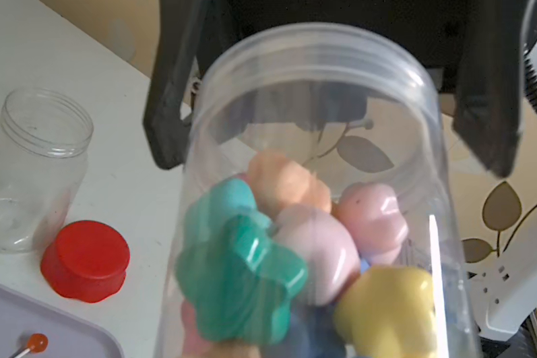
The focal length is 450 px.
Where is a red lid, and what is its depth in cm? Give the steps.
Pixel: (88, 253)
Opposite edges: (76, 298), (95, 221)
Size in the image = √((95 - 76)² + (298 - 221)²) = 79 px
Actual size ≈ 7.0 cm
Depth = focal length · actual size / size in the image = 450 · 7.0 / 79 = 39.9 cm
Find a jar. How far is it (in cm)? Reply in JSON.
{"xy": [29, 169], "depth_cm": 34.8}
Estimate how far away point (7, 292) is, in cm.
37.0
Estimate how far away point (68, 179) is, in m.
0.37
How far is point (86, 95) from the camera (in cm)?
59.0
